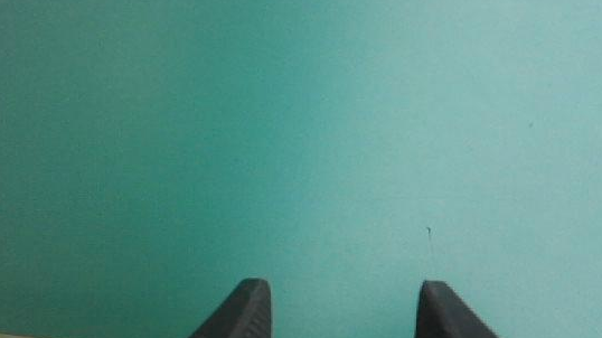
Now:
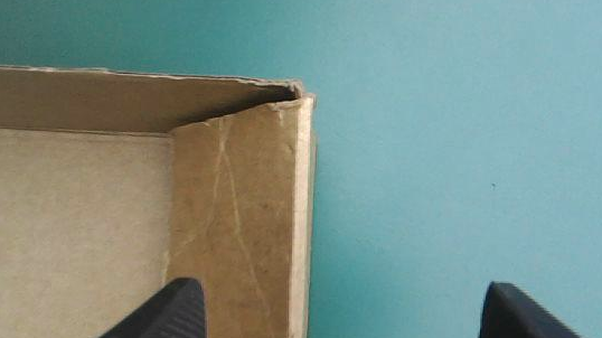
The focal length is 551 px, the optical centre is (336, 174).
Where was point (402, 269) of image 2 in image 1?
[354, 320]
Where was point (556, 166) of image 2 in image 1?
[486, 205]
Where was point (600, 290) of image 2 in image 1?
[545, 319]
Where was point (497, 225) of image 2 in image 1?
[438, 268]
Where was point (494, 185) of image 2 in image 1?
[430, 231]
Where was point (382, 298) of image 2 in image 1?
out of view
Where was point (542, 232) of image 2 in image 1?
[481, 269]
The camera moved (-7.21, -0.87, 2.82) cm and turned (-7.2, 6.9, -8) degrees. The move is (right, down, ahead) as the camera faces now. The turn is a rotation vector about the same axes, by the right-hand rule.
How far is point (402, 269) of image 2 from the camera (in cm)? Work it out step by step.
Same point in image 1: (354, 320)
Lens distortion: small
Without the rotation = (354, 320) rotated by (7.2, -6.9, 8) degrees = (273, 245)
Parallax in x = 273 - 402 = -129 px
Pixels from centre = 273 - 336 = -63 px
Depth = (focal length * move right - pixels from centre * move ahead) / parallax = (551 * (-7.21) - (-63) * 2.82) / (-129) = (-3972.71 - (-177.66)) / (-129) = -3795.05 / (-129) = 29.4 cm
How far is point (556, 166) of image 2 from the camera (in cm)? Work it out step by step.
Same point in image 1: (486, 205)
Lens distortion: small
Without the rotation = (486, 205) rotated by (7.2, -6.9, 8) degrees = (416, 151)
Parallax in x = 416 - 556 = -140 px
Pixels from centre = 416 - 336 = 80 px
Depth = (focal length * move right - pixels from centre * move ahead) / parallax = (551 * (-7.21) - 80 * 2.82) / (-140) = (-3972.71 - 225.6) / (-140) = -4198.31 / (-140) = 30.0 cm
